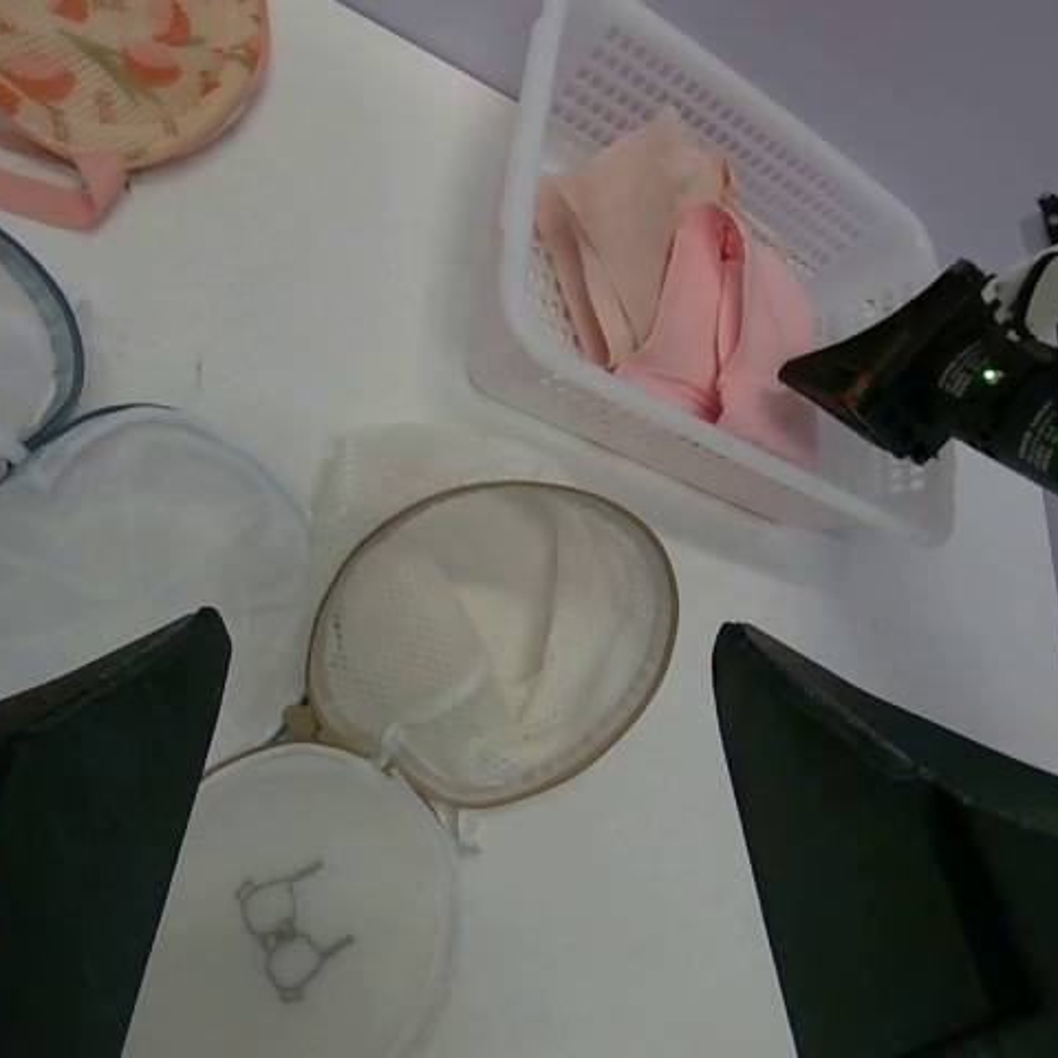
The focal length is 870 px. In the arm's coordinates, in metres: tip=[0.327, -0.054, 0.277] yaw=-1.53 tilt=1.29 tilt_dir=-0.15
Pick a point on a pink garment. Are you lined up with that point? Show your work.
Pink garment: at (605, 219)
Spot straight below the gripper: (146, 753)
Error right in the picture ≈ 0.201 m
Error up in the picture ≈ 0.317 m
Picture right, in the arm's axes = (cos(yaw), sin(yaw)) = (cos(-1.53), sin(-1.53)) = (0.041, -0.999)
Picture up, in the arm's axes = (-sin(yaw), cos(yaw)) = (0.999, 0.041)
Move = error right * picture right + error up * picture up = 0.201 * (0.041, -0.999) + 0.317 * (0.999, 0.041) = (0.325, -0.188) m
New position = tip + move = (0.327, -0.054) + (0.325, -0.188) = (0.652, -0.242) m
Distance to move = sqrt(0.325^2 + (-0.188)^2) = 0.375 m
Lined up (within 0.02 m)? 0.375 >= 0.02, so no
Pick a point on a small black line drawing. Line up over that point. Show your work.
Small black line drawing: at (281, 937)
Spot straight below the gripper: (146, 753)
Error right in the picture ≈ 0.065 m
Error up in the picture ≈ -0.073 m
Picture right, in the arm's axes = (cos(yaw), sin(yaw)) = (cos(-1.53), sin(-1.53)) = (0.041, -0.999)
Picture up, in the arm's axes = (-sin(yaw), cos(yaw)) = (0.999, 0.041)
Move = error right * picture right + error up * picture up = 0.065 * (0.041, -0.999) + (-0.073) * (0.999, 0.041) = (-0.070, -0.068) m
New position = tip + move = (0.327, -0.054) + (-0.070, -0.068) = (0.257, -0.122) m
Distance to move = sqrt((-0.070)^2 + (-0.068)^2) = 0.098 m
Lined up before moving (within 0.02 m)? 0.098 >= 0.02, so no
